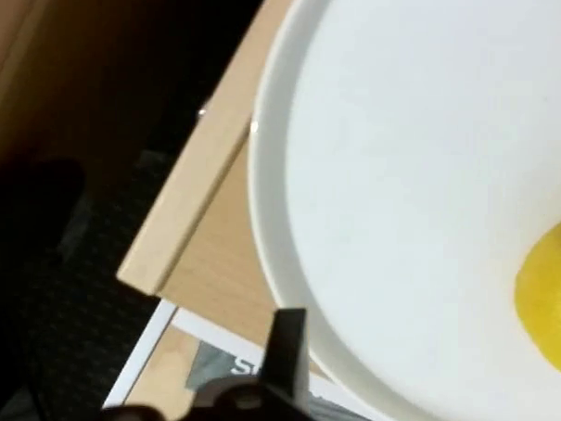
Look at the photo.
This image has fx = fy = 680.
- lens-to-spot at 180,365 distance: 35.1 cm
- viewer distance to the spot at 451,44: 26.5 cm
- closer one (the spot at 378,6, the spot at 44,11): The spot at 378,6
